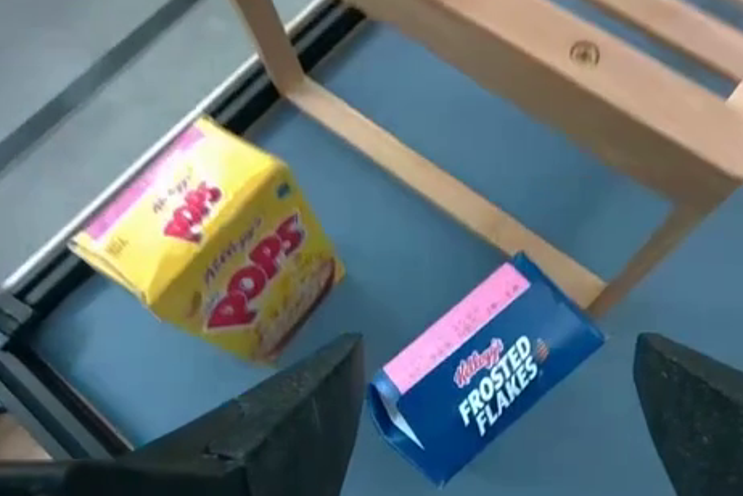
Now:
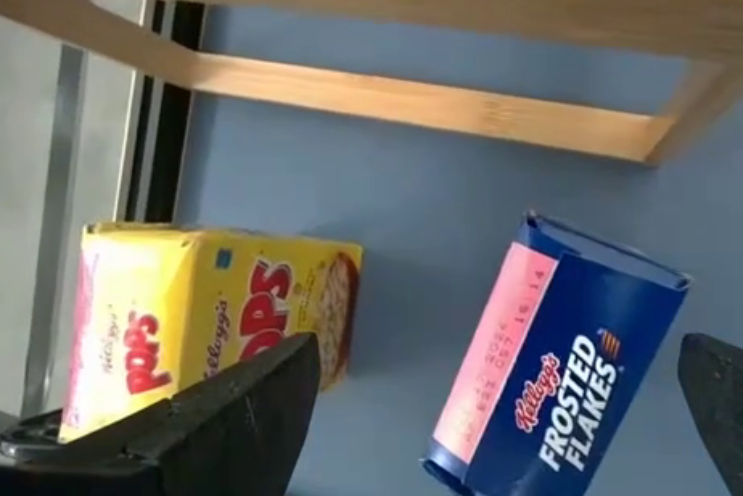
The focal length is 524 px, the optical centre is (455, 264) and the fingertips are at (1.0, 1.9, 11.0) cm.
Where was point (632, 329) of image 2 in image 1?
[560, 349]
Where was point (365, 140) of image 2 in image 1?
[396, 207]
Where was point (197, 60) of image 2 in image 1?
[301, 79]
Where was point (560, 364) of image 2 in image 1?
[503, 349]
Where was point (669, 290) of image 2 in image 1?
[594, 336]
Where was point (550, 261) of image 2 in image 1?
[526, 282]
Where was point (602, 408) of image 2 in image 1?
[516, 393]
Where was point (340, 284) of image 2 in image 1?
[318, 282]
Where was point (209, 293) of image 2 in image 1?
[259, 207]
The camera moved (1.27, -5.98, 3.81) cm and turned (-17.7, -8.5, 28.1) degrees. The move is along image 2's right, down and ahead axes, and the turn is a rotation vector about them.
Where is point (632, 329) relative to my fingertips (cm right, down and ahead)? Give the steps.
Same point in image 1: (560, 349)
Lens distortion: small
With the camera's turn undone = (560, 349) rotated by (17.7, 8.5, -28.1) degrees = (633, 109)
Disparity in y = 109 - 329 = -220 px
Pixels from centre = 109 - 264 = -155 px
Depth = (focal length * move down - pixels from centre * move ahead) / disparity = (524 * (-5.98) - (-155) * 3.81) / (-220) = (-3133.52 - (-590.55)) / (-220) = -2542.97 / (-220) = 11.6 cm
Right of the camera = (x - centre x) * depth / focal length = (632 - 455) * 11.6 / 524 = 3.9 cm
Down from the camera = (y - centre y) * depth / focal length = (329 - 264) * 11.6 / 524 = 1.4 cm
Offset = (right, down, depth) - fingertips = (3.9, 1.4, 11.6) - (1.0, 1.9, 11.0) = (2.9, -0.5, 0.6) cm
Between the fingers? maybe
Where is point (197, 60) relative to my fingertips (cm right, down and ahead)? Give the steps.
Same point in image 1: (301, 79)
Lens distortion: small
With the camera's turn undone = (301, 79) rotated by (17.7, 8.5, -28.1) degrees = (248, -18)
Disparity in y = -18 - 60 = -78 px
Pixels from centre = -18 - 264 = -282 px
Depth = (focal length * move down - pixels from centre * move ahead) / disparity = (524 * (-5.98) - (-282) * 3.81) / (-78) = (-3133.52 - (-1074.42)) / (-78) = -2059.1 / (-78) = 26.4 cm
Right of the camera: about -13.2 cm
Down from the camera: about -10.4 cm
Offset = (right, down, depth) - fingertips = (-13.2, -10.4, 26.4) - (1.0, 1.9, 11.0) = (-14.2, -12.3, 15.4) cm
Between the fingers? no
